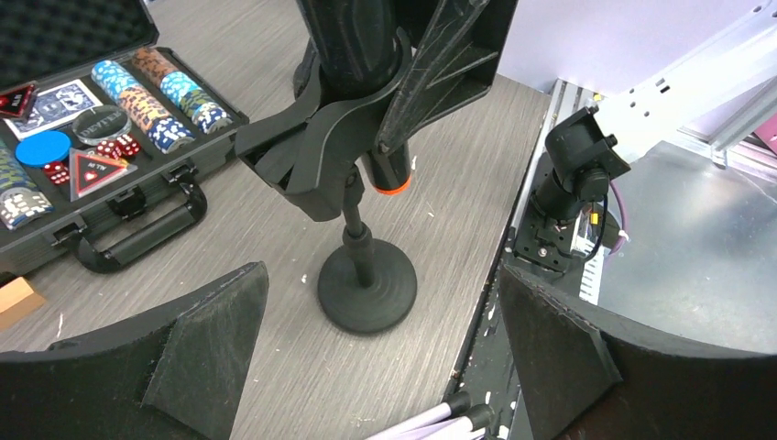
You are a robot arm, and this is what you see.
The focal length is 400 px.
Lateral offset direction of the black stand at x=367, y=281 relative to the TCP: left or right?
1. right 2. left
2
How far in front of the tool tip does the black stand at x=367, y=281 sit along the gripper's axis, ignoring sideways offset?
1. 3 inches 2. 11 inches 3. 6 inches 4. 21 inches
3
